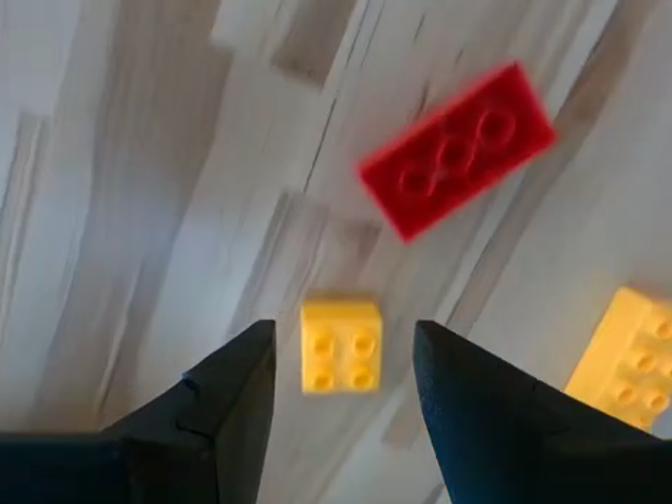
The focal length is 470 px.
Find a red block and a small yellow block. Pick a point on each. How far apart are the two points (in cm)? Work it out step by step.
Red block: at (458, 149), depth ~ 16.4 cm
Small yellow block: at (341, 346), depth ~ 18.7 cm
Gap across the image ~ 8.4 cm
Depth gap = 18.7 - 16.4 = 2.3 cm
Total distance = sqrt(gap across the image**2 + depth gap**2) = sqrt(8.4**2 + 2.3**2) = 8.7 cm
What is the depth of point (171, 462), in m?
0.042
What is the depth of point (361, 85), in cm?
17.8
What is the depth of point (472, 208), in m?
0.191
